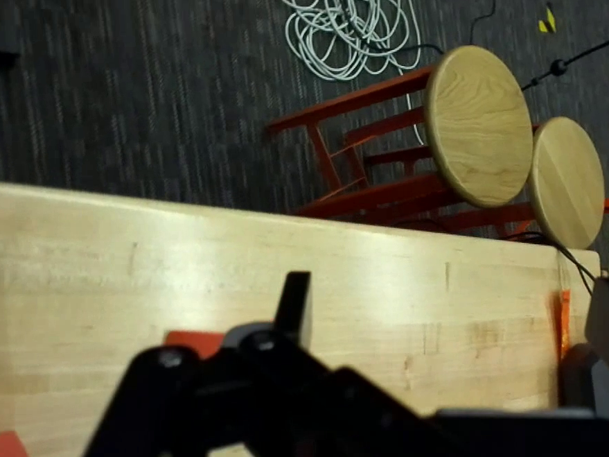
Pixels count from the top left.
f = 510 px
Depth to point column 558, row 385, please. In meters, please. Leave out the unit.
Answer: 0.53
Can you measure point column 132, row 139 to point column 538, row 36? In meters, please. Leave out the unit.
Answer: 2.38
Between point column 538, row 36 and point column 77, row 189, which is at greater depth?
Answer: point column 538, row 36
At what distance from the camera does point column 535, row 23 appear? In meters, please. Leave out the unit.
Answer: 2.68
Depth ordering question: point column 596, row 106 in front of point column 132, row 139 relative to the camera? Yes or no?
Answer: No
How far would I have to move to get from point column 77, row 189 to point column 143, row 136 in a straight line? In meters, please. Leave out the unit.
Answer: 0.20
I'm wondering how far point column 535, row 23 is from point column 596, row 106. In meters, please. Leave out the unit.
Answer: 0.86
